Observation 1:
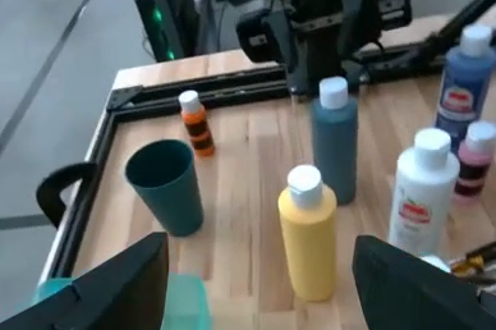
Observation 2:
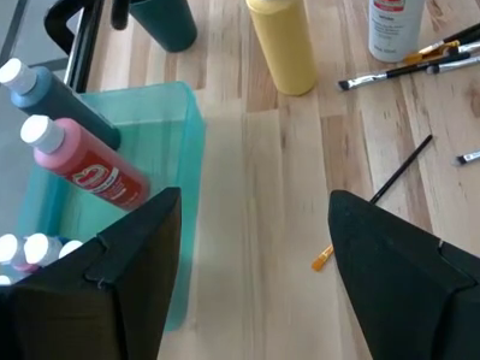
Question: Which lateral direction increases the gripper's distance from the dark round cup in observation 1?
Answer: right

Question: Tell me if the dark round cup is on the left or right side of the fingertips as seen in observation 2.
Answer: left

